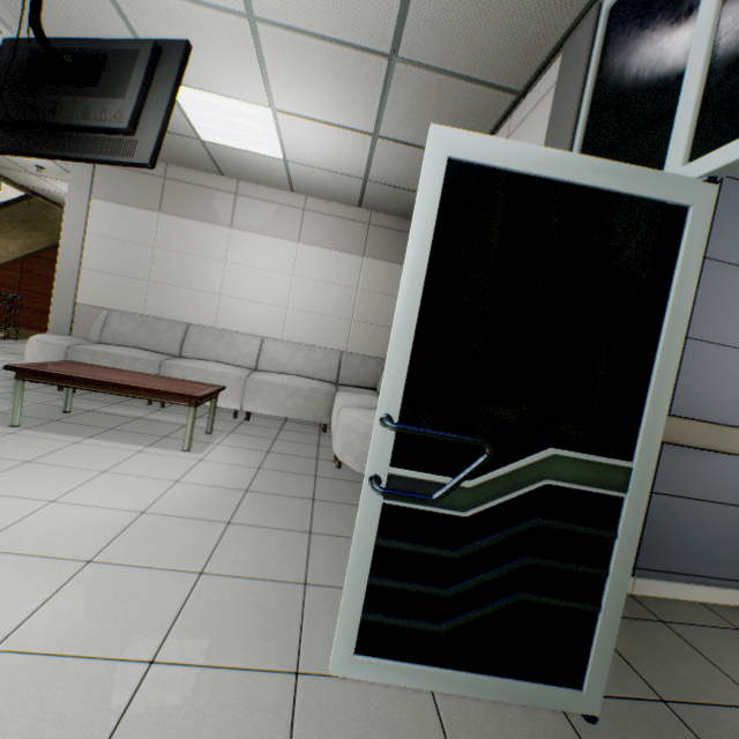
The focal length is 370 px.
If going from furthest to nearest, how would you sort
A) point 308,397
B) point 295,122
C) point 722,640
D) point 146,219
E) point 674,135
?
point 146,219, point 308,397, point 295,122, point 722,640, point 674,135

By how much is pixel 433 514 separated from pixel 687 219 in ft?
4.48

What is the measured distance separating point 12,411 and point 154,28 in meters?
3.28

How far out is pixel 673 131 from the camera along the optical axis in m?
1.41

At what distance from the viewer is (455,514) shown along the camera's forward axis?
1.32 meters

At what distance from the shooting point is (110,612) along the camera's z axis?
4.76ft

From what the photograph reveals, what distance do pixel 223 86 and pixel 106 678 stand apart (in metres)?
4.16

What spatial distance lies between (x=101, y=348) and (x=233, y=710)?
4.77 m

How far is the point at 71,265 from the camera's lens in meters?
5.23

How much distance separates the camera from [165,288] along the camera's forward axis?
5.41m

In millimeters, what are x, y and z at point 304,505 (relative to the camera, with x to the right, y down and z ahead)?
(-476, 990, 2697)

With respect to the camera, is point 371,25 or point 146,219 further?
point 146,219

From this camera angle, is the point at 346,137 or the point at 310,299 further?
the point at 310,299

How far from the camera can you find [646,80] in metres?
1.64

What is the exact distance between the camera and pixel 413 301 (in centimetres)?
127

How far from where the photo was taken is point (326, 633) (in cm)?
154

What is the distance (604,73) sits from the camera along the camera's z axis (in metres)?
1.94

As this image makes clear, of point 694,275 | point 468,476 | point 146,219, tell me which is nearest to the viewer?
point 468,476

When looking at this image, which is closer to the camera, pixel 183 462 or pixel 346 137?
pixel 183 462

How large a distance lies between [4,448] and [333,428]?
2608 millimetres

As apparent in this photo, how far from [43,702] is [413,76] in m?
3.85

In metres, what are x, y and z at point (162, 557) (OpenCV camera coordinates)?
(-1.03, 0.93, 1.83)

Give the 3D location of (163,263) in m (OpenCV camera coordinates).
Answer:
(-3.00, -1.54, 5.39)
